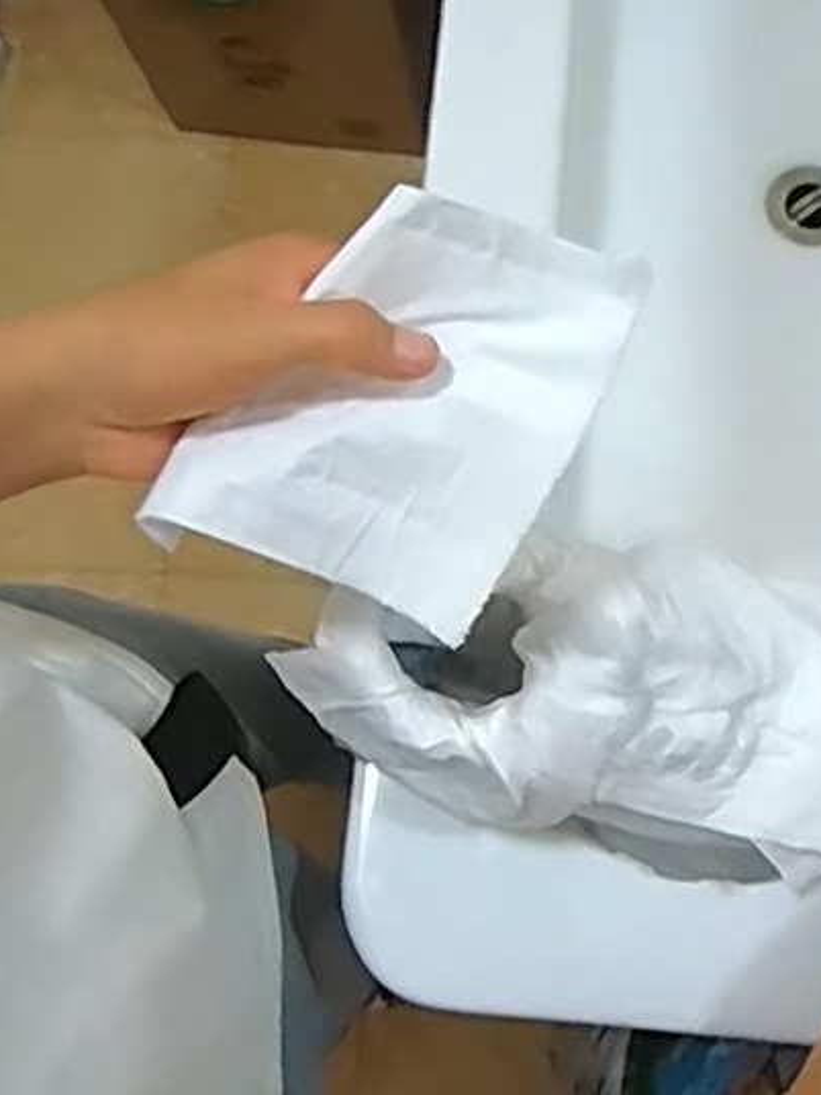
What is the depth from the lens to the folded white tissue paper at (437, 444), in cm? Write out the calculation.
Opposite edges: (141, 528), (643, 264)
Actual span parallel to the image plane ≈ 17.0 cm
Span in the image = √((643 - 141)² + (528 - 264)²) = 567 px
Focal length ≈ 1170 px
Distance = focal length × actual span / span in the image = 1170 × 17.0 / 567 = 35.1 cm
